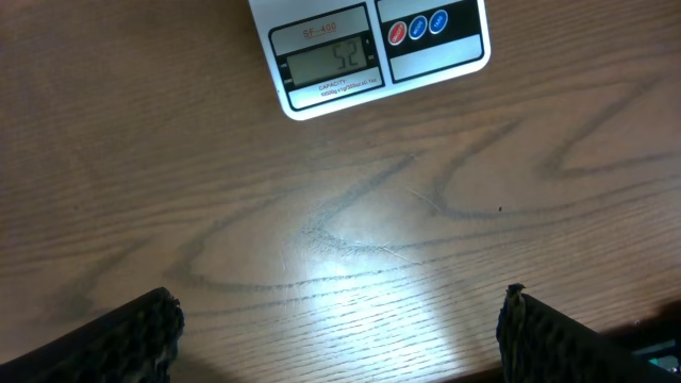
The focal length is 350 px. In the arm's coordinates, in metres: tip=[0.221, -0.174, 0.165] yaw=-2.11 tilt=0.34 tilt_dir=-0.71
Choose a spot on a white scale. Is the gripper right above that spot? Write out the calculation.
White scale: pixel (355, 52)
Spot straight below the gripper: (328, 207)
Gap right in the image ≈ 0.017 m
Gap up in the image ≈ 0.109 m
Image right, in the arm's axes = (cos(yaw), sin(yaw)) = (cos(-2.11), sin(-2.11)) = (-0.513, -0.858)
Image up, in the arm's axes = (-sin(yaw), cos(yaw)) = (0.858, -0.513)
Move = gap right · image right + gap up · image up = 0.017 · (-0.513, -0.858) + 0.109 · (0.858, -0.513) = (0.085, -0.071) m
Target = tip + move = (0.221, -0.174) + (0.085, -0.071) = (0.306, -0.245) m
Length of the move = √(0.085² + (-0.071)²) = 0.111 m
Lined up (within 0.02 m)? 0.111 ≥ 0.02, so no
